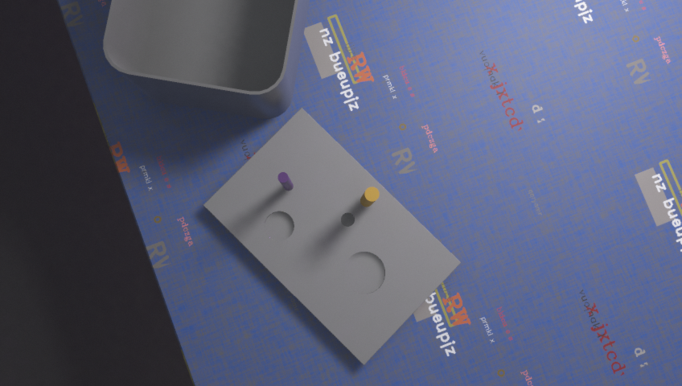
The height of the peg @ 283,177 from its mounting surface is 3 inches.
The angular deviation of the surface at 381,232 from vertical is 90°.
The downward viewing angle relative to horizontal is 84°.
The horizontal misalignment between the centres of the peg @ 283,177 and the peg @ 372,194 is 3 inches.
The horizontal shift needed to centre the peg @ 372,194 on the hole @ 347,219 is 1 inch.
